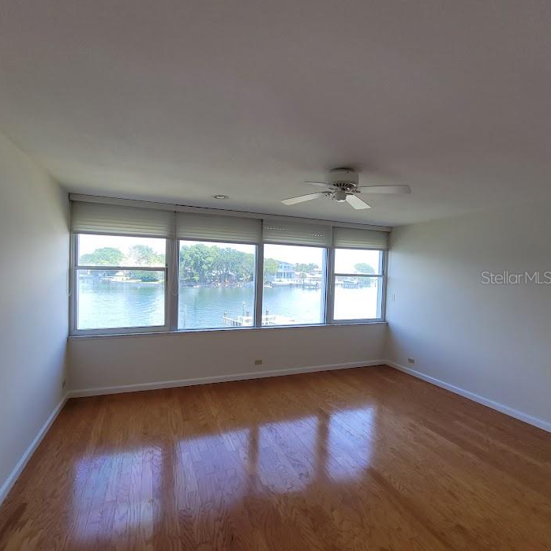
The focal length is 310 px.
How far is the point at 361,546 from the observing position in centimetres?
179

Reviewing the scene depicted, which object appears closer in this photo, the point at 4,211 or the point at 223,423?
the point at 4,211

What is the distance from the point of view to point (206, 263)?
4261 mm

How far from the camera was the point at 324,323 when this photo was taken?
504 centimetres

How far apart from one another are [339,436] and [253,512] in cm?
123

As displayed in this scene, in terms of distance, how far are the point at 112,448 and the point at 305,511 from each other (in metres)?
1.72

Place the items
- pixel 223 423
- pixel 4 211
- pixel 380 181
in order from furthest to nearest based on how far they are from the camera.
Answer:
pixel 223 423
pixel 380 181
pixel 4 211

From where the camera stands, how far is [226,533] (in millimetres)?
1854

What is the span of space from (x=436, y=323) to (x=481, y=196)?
1.98 m

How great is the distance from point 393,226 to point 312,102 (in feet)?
13.5

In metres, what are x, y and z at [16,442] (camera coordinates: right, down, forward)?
(-1.89, 1.22, 2.28)

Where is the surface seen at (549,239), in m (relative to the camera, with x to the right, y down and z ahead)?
(2.83, -0.37, 3.23)

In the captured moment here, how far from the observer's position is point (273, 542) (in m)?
1.80

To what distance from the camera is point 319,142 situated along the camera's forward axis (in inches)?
77.4

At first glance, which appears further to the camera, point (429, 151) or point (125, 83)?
point (429, 151)

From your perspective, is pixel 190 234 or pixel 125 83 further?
pixel 190 234

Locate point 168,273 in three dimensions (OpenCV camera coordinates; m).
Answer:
(-1.39, -0.03, 4.07)

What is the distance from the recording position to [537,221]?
10.8 feet

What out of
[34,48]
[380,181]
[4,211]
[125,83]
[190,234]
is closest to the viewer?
[34,48]

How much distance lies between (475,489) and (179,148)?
3242 millimetres

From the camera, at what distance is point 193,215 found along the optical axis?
4.11 metres

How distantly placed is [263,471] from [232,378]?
198 centimetres

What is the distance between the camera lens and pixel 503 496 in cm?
222
